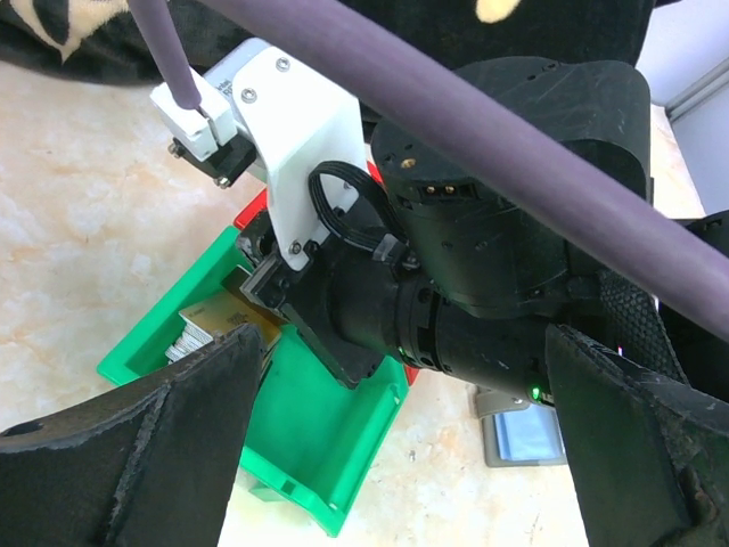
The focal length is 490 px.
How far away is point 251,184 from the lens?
1.448 feet

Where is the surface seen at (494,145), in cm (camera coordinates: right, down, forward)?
(1.7, -1.7, 6.4)

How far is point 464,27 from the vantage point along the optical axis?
16.74 inches

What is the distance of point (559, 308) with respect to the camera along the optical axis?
0.459 feet

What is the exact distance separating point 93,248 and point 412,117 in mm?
365

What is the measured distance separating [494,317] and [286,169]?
8.6 cm

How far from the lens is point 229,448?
0.125 m

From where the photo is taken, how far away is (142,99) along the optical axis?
0.433 meters

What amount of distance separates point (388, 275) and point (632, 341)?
9.6 centimetres

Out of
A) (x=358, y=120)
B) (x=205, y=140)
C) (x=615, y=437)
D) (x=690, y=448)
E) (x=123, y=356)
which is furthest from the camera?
(x=123, y=356)

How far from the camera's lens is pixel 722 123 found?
80.1 cm

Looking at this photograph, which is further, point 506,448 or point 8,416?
point 506,448

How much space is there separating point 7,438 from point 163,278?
0.325 m

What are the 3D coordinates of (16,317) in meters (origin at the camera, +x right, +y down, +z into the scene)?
(-0.225, 0.028, 0.335)

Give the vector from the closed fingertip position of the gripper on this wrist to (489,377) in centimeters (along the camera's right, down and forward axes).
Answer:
(3.2, 1.8, 2.3)

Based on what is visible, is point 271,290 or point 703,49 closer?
point 271,290

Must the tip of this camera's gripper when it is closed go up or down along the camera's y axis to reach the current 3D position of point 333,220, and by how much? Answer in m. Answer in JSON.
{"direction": "up", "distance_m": 0.041}

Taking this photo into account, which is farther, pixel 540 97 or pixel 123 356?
pixel 123 356

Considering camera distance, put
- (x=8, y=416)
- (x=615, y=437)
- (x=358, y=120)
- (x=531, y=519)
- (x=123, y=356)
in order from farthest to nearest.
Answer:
1. (x=531, y=519)
2. (x=8, y=416)
3. (x=123, y=356)
4. (x=358, y=120)
5. (x=615, y=437)

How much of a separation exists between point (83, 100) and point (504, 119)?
44.0cm

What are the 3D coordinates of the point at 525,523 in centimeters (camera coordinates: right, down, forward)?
(14.1, 21.8, 41.6)

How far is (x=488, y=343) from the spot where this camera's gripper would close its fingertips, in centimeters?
3.6

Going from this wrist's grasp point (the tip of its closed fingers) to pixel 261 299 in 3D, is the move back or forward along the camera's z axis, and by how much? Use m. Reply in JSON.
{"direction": "forward", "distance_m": 0.046}

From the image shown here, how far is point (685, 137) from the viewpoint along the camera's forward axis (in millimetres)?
862

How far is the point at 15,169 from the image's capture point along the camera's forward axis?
1.215 ft

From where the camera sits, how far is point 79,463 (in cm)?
6.9

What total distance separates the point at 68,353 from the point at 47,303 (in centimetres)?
3.8
